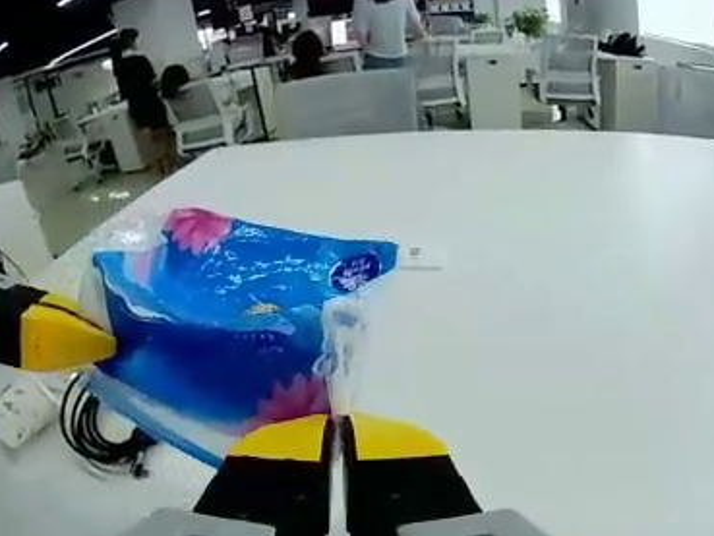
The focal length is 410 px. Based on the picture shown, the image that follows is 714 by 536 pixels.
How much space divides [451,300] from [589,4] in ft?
18.311

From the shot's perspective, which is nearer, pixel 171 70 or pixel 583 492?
pixel 583 492

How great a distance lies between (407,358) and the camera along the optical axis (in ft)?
1.280

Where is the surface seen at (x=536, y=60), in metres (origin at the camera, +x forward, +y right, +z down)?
(2.676, 1.443, -1.573)

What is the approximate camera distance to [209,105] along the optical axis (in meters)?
2.608

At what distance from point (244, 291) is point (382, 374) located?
0.237 metres

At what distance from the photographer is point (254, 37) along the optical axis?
3.179 m

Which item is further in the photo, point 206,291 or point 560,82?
point 560,82

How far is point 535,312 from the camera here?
0.411m

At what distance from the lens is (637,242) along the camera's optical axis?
18.77 inches

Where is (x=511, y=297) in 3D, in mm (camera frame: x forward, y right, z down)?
(441, 175, 35)

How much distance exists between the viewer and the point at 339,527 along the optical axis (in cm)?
25.0

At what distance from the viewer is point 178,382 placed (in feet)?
0.501

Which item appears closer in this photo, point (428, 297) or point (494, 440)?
point (494, 440)

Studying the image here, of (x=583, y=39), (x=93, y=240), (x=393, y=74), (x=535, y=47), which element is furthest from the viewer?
(x=535, y=47)

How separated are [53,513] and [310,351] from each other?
344mm

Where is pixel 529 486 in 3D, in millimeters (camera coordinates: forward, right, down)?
(255, 130, 166)

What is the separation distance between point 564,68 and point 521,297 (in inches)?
117.29

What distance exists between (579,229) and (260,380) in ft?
1.762

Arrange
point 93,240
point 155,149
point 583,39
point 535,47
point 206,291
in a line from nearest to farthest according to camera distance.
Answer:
point 206,291, point 93,240, point 583,39, point 535,47, point 155,149

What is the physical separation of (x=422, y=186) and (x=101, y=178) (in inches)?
180.90

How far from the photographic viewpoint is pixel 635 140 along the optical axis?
80.4cm

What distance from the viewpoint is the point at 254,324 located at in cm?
14.5
